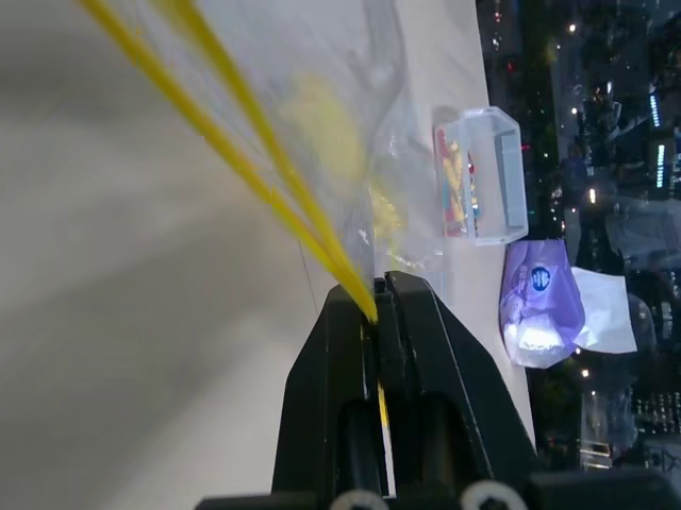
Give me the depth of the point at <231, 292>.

0.134 m

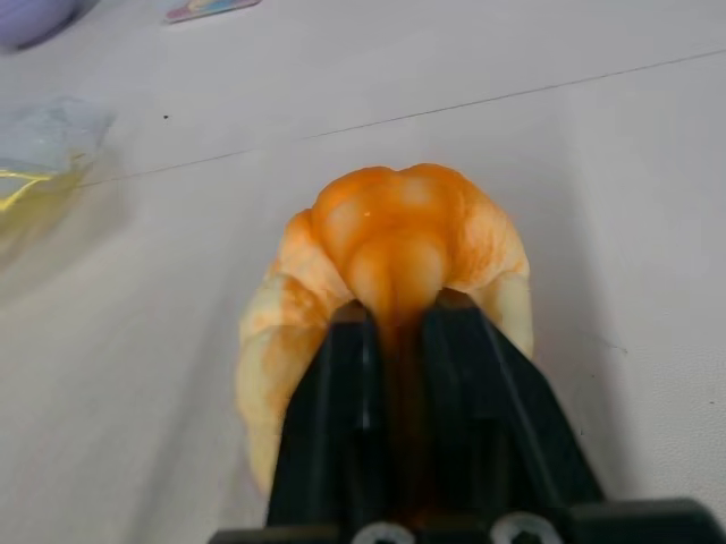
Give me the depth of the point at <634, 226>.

0.142 m

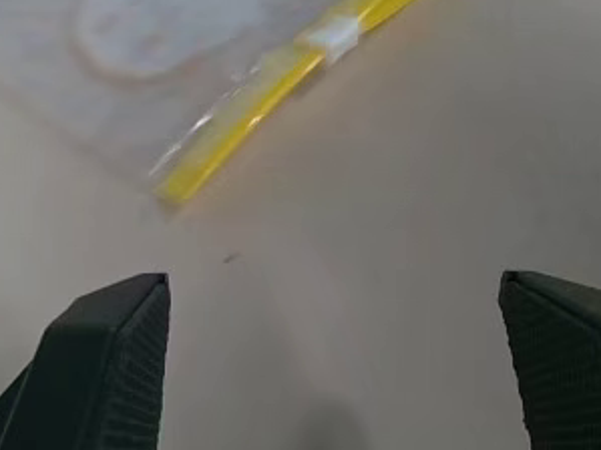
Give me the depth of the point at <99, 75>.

0.158 m

